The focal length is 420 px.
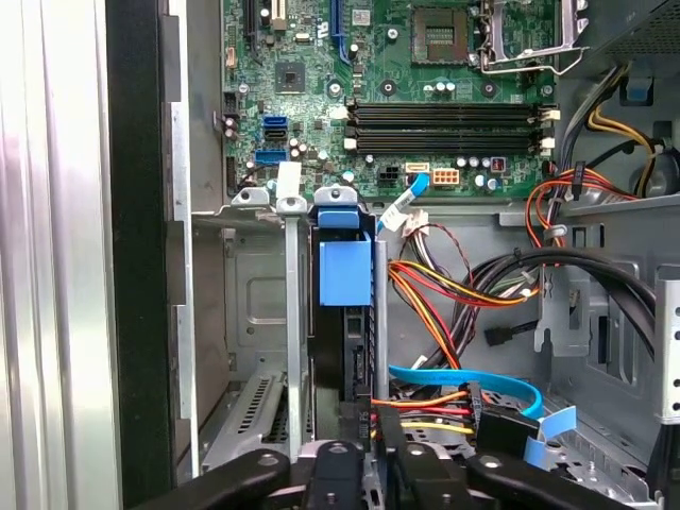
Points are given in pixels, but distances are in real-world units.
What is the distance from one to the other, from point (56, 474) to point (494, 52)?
1.526 feet

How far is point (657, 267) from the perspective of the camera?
0.218 metres

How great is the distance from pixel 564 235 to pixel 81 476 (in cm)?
41.2

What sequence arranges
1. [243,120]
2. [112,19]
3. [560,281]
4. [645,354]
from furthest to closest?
1. [243,120]
2. [560,281]
3. [645,354]
4. [112,19]

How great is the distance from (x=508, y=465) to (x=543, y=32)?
32.2 cm

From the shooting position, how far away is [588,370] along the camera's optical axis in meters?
0.279

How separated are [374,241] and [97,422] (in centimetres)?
28.7

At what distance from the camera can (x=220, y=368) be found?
288 mm

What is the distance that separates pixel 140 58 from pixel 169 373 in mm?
115

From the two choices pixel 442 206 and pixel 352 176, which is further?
pixel 442 206

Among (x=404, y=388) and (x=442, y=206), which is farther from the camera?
(x=442, y=206)

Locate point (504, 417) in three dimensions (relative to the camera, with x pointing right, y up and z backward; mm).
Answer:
(48, -46, -123)

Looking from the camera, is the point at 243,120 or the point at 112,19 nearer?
the point at 112,19

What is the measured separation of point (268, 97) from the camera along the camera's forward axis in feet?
0.998

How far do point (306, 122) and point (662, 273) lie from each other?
0.779 ft

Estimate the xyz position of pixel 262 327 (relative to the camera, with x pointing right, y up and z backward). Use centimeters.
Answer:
(-6.0, -5.2, -32.6)

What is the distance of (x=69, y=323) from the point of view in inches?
12.77

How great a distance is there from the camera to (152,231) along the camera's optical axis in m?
0.153

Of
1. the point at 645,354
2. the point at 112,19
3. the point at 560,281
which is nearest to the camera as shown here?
the point at 112,19

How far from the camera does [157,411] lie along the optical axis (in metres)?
0.155

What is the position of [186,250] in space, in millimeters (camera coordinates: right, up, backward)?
(-59, 4, -160)

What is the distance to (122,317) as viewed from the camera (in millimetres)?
153

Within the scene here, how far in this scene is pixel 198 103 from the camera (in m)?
0.254
